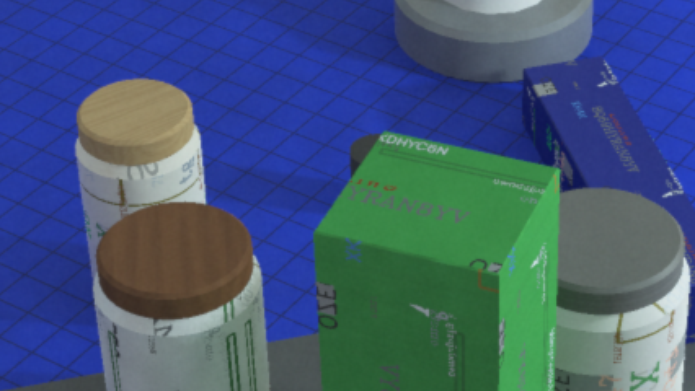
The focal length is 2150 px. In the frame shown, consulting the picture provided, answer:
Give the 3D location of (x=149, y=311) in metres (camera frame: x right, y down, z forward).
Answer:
(-0.085, 0.050, 0.932)

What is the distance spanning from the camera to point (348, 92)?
1.24 metres

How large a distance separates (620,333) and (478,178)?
0.388 feet

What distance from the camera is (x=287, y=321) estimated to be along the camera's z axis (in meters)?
1.08

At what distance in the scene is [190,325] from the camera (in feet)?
3.07

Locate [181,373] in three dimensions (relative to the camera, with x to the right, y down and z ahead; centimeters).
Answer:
(-7.2, 7.8, 94.8)

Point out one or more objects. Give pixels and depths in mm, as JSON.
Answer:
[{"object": "jar", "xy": [183, 339], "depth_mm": 936}]

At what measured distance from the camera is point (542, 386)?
871mm

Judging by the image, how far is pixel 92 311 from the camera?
1093 millimetres

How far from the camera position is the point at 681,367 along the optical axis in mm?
938

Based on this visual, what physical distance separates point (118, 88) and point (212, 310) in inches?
6.39

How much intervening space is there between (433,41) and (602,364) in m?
0.37

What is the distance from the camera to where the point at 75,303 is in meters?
1.10

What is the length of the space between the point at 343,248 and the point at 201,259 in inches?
6.34

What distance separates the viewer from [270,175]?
1.18 m
